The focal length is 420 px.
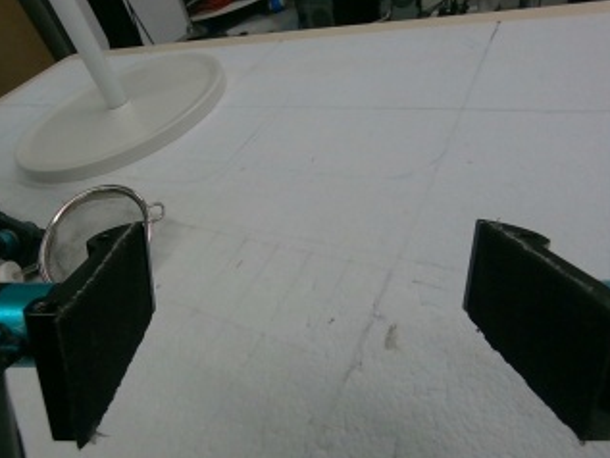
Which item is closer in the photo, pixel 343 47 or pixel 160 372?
pixel 160 372

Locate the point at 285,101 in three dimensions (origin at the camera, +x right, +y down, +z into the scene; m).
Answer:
(-0.016, -0.100, 0.327)

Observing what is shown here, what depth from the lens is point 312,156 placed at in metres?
0.26

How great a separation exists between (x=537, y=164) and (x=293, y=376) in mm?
155

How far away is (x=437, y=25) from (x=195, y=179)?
0.808 ft

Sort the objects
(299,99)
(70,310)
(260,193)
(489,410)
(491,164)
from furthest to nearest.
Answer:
1. (299,99)
2. (260,193)
3. (491,164)
4. (489,410)
5. (70,310)

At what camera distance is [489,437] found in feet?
0.43

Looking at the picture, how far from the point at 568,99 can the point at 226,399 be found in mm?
240

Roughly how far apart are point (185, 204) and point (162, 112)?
0.422 feet

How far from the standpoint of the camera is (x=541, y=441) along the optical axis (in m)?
0.13

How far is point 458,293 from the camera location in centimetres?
17.0

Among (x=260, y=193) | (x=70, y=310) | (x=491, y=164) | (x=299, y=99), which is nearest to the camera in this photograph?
(x=70, y=310)

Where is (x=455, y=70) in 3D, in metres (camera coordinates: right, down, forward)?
(0.103, -0.110, 0.299)

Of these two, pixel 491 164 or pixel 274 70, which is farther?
pixel 274 70

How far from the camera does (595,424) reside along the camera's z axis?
2.67 inches

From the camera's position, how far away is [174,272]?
214mm

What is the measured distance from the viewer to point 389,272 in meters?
0.18

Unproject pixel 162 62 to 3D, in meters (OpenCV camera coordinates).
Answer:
(-0.155, -0.181, 0.440)

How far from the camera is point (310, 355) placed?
6.41 inches

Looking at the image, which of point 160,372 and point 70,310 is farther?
point 160,372

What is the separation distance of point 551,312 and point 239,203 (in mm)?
190

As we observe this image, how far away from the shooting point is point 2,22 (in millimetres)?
1667

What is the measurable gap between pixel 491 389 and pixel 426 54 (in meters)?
0.27
